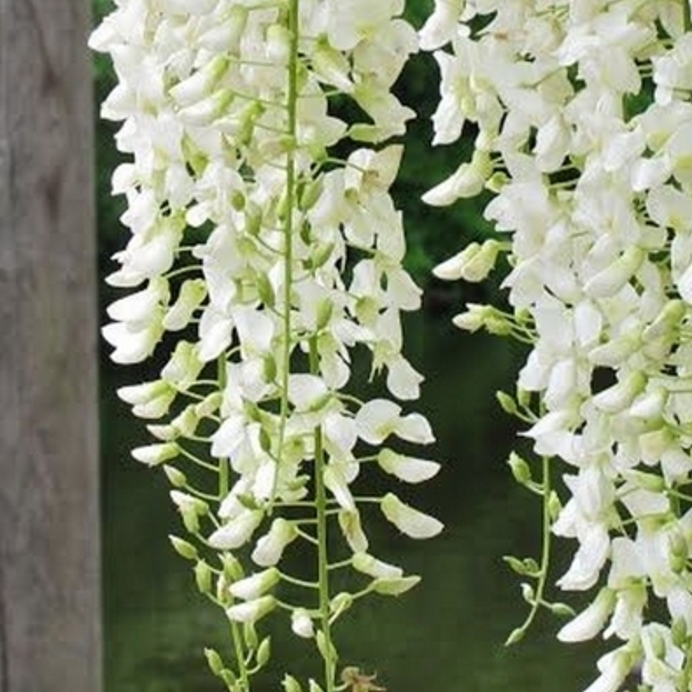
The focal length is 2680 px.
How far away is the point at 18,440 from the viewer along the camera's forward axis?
3245mm

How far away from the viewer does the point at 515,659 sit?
10.8m

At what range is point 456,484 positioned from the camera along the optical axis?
1422cm

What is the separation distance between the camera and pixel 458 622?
1127cm

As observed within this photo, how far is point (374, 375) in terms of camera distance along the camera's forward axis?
1.10 meters

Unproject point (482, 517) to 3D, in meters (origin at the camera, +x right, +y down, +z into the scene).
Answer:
(0.68, 0.86, 13.44)

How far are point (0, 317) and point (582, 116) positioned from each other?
7.73ft

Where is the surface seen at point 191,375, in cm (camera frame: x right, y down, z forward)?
(-6, 1, 110)

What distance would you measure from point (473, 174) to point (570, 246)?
8cm

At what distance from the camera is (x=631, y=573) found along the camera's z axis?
0.98 metres

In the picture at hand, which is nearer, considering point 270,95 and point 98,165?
point 270,95

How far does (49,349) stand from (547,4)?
7.55 ft

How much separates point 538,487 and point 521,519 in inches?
485

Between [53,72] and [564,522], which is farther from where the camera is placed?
[53,72]

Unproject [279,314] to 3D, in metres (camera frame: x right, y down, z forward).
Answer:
(-0.03, -0.01, 1.04)

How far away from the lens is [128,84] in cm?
107

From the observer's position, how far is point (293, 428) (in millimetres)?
1060

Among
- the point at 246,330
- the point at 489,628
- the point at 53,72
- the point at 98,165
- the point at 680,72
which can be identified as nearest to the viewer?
the point at 680,72

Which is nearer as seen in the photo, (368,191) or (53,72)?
(368,191)

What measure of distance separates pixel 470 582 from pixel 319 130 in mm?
10979

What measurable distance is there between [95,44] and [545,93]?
0.19 metres

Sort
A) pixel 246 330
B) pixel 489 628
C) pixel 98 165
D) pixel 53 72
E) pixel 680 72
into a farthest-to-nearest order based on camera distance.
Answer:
pixel 98 165 → pixel 489 628 → pixel 53 72 → pixel 246 330 → pixel 680 72

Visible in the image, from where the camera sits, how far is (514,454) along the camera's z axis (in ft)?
3.38
